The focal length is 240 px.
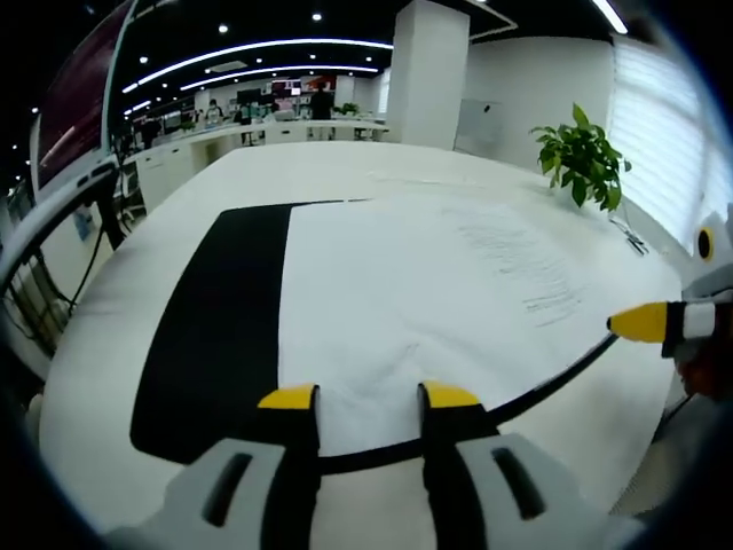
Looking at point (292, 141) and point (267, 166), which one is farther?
point (292, 141)

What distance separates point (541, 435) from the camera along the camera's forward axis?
0.320 feet

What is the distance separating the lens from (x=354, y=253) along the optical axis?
0.226 meters

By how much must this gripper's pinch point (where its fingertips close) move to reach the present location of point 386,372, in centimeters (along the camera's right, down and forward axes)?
(0.7, -0.1, 1.6)

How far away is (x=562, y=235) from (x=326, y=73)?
7.557m

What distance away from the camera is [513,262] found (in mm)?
229

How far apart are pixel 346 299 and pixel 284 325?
0.050 metres

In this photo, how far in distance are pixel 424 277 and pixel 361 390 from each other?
112 millimetres

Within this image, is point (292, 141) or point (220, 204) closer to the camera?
point (220, 204)

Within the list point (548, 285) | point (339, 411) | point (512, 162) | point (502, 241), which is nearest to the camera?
point (339, 411)

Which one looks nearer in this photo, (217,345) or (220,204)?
(217,345)

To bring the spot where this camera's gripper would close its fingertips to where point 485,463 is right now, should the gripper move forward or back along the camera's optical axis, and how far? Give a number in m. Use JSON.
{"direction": "back", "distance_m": 0.071}

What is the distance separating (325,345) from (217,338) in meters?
0.079

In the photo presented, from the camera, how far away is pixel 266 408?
76 mm

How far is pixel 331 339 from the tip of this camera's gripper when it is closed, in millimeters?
47

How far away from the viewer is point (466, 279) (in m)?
0.203

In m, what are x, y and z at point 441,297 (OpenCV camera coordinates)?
(0.057, 0.018, 0.183)

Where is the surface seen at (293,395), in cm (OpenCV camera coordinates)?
(-3.2, 5.2, 9.0)

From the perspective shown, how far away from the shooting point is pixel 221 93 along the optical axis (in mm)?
4220

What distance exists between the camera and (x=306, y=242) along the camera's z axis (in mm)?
240

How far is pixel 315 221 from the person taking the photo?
0.276 m

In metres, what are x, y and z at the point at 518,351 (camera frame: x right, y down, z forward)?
(0.106, 0.054, 0.141)

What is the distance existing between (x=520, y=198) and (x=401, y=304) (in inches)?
20.85

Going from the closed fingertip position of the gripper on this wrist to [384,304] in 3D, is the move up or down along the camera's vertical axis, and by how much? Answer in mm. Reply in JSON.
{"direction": "up", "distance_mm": 37}

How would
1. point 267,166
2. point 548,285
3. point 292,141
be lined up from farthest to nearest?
point 292,141, point 267,166, point 548,285

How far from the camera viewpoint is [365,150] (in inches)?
28.25

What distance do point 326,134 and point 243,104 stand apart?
232.5cm
